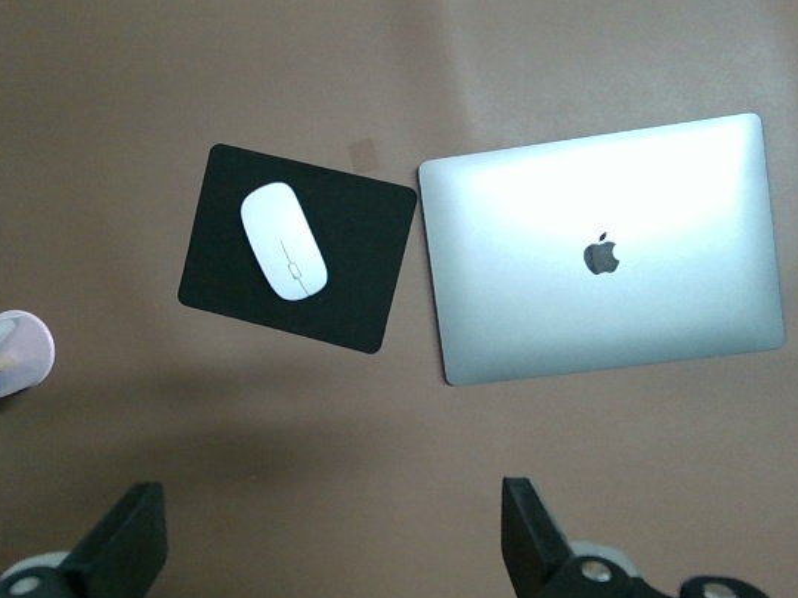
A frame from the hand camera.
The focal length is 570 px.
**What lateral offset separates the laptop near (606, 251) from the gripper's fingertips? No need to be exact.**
Right 22 cm.

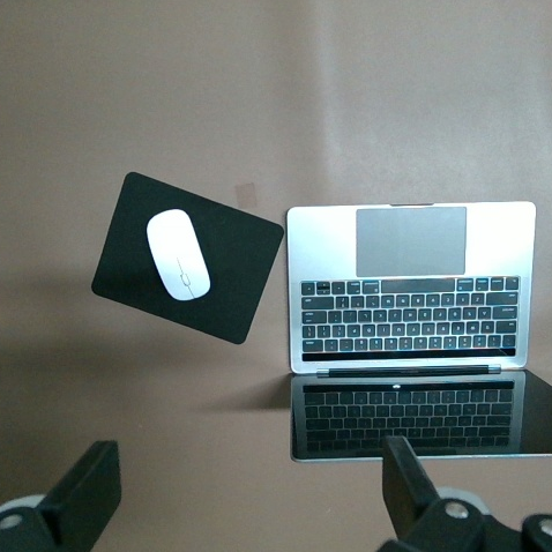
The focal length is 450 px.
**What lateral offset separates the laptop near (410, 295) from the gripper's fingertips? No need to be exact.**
Right 17 cm.

